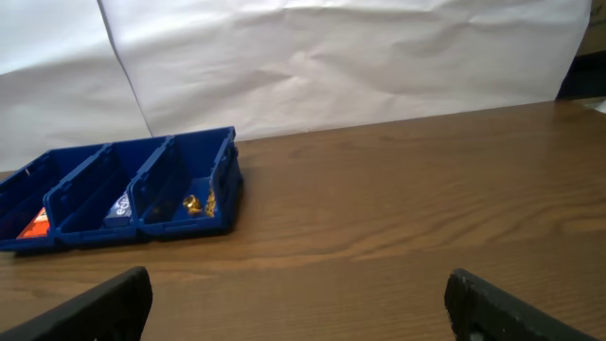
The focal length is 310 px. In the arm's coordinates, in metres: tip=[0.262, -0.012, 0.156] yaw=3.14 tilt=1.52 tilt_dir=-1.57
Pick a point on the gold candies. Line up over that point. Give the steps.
Gold candies: pixel (197, 203)
Where the gripper would land: below the image
Offset right in the image ≈ -0.171 m
Offset up in the image ≈ 0.275 m
Image right, in the arm's axes = (cos(yaw), sin(yaw)) = (cos(3.14), sin(3.14)) = (-1.000, 0.002)
Image up, in the arm's axes = (-sin(yaw), cos(yaw)) = (-0.002, -1.000)
Move = offset right × image right + offset up × image up = -0.171 × (-1.000, 0.002) + 0.275 × (-0.002, -1.000) = (0.170, -0.275) m
Goal = tip + move = (0.262, -0.012) + (0.170, -0.275) = (0.432, -0.287) m
Length of the move = √(0.170² + (-0.275)²) = 0.323 m
Already lined up (within 0.02 m)? 0.323 ≥ 0.02, so no
